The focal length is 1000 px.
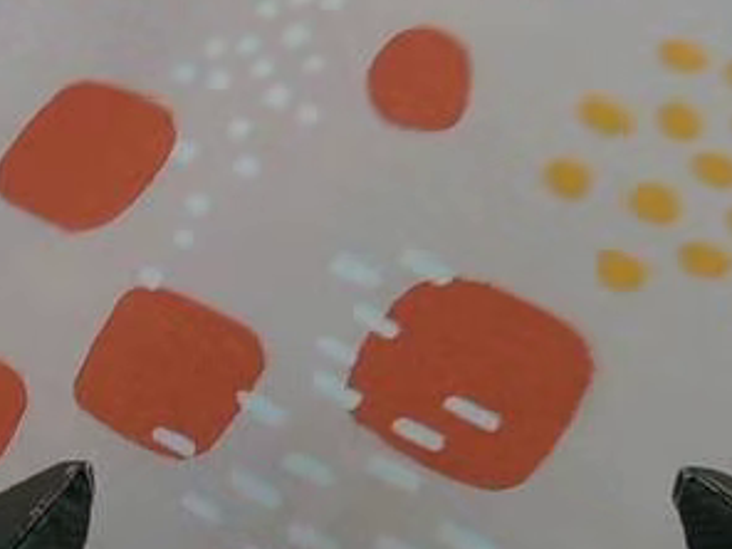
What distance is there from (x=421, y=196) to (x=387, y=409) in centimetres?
3.6

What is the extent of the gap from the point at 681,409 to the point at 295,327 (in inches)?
2.41

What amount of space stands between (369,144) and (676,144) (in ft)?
0.167

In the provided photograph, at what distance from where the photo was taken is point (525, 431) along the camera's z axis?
15.5cm

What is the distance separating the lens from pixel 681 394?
156 mm

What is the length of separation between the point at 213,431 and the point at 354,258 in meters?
0.036

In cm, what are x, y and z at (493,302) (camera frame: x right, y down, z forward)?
(2.0, 0.5, 16.2)

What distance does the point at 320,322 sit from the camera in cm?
16.2

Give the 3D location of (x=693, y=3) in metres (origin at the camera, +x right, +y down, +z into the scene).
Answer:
(0.058, -0.047, 0.186)

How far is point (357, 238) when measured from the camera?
0.167 m

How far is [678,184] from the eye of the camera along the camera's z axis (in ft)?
0.555

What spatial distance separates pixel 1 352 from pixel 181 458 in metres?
0.036

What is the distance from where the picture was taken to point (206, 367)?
16.1cm

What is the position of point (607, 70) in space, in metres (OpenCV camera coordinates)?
(0.041, -0.035, 0.179)

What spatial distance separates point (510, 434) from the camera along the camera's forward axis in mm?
155

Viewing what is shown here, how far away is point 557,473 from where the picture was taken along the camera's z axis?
0.153 m

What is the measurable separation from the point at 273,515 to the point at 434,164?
64 mm

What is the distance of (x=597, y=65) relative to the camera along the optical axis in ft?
0.587
